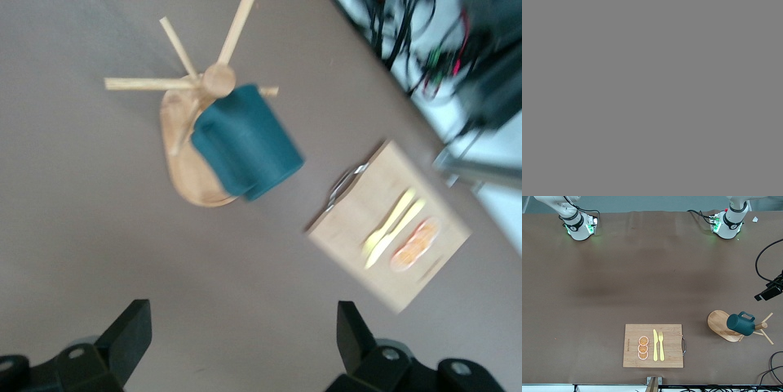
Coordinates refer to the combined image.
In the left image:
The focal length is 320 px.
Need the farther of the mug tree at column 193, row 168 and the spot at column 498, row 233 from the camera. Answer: The spot at column 498, row 233, it's more distant.
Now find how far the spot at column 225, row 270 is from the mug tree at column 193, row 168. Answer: About 20.6 cm.
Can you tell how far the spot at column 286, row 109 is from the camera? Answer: Approximately 55.3 cm.
